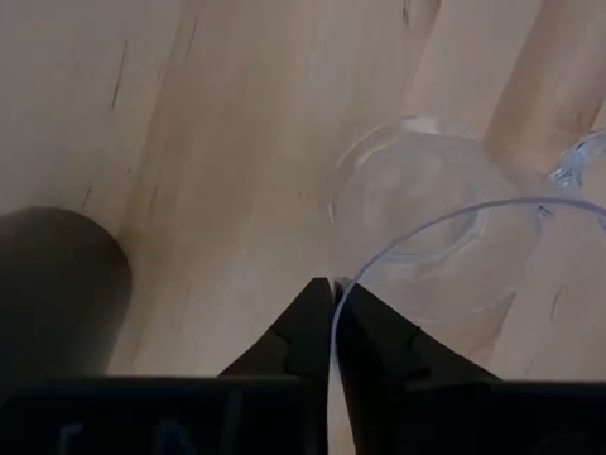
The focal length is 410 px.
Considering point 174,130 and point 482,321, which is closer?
point 174,130

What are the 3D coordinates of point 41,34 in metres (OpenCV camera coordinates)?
(-0.087, -0.064, 0.135)

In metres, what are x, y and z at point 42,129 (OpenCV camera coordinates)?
(-0.091, -0.034, 0.141)

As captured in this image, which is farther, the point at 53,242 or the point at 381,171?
the point at 381,171

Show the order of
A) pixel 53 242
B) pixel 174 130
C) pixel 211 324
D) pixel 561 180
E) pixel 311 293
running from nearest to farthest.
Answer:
pixel 311 293 → pixel 53 242 → pixel 174 130 → pixel 211 324 → pixel 561 180

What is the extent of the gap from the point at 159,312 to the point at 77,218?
48 mm

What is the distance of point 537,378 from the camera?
0.725ft

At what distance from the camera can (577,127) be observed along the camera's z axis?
7.31 inches

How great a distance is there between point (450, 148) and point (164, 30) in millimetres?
121

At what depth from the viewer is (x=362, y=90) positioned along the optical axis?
6.36 inches

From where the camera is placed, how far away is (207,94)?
15.0 centimetres

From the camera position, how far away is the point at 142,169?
0.151 meters

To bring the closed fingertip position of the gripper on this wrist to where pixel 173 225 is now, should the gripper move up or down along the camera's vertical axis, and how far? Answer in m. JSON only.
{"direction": "up", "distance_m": 0.021}

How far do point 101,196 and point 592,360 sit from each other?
0.263 metres

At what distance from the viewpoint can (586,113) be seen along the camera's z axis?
0.185m

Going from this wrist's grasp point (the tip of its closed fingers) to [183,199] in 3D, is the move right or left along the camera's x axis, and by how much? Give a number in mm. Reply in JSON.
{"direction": "left", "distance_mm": 55}

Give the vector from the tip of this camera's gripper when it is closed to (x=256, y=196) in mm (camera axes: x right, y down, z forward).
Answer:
(-27, -32, 53)

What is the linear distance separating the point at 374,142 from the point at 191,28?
81 mm

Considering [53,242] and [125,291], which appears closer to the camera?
[53,242]

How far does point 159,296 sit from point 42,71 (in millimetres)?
90

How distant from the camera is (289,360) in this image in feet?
0.208

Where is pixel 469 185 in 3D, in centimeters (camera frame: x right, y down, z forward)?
(7.3, -1.9, 18.1)

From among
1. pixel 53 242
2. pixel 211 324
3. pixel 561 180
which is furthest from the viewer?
pixel 561 180

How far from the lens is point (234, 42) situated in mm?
148

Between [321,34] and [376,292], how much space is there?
0.110 meters

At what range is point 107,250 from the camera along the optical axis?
5.87 inches

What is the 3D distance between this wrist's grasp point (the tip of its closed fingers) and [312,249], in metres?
0.064
